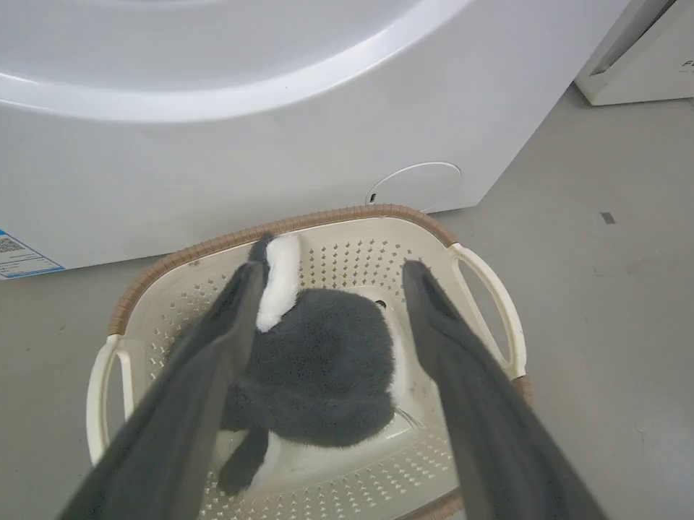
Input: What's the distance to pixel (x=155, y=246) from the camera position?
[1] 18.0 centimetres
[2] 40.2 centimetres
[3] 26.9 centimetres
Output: 2
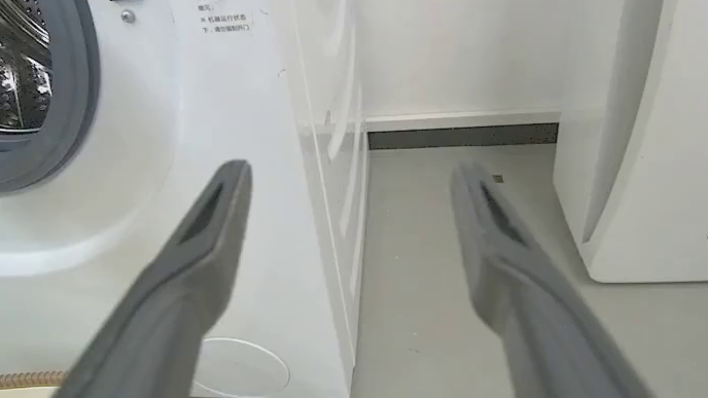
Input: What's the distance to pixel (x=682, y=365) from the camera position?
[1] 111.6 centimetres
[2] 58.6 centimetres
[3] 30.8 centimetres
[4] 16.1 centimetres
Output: 2
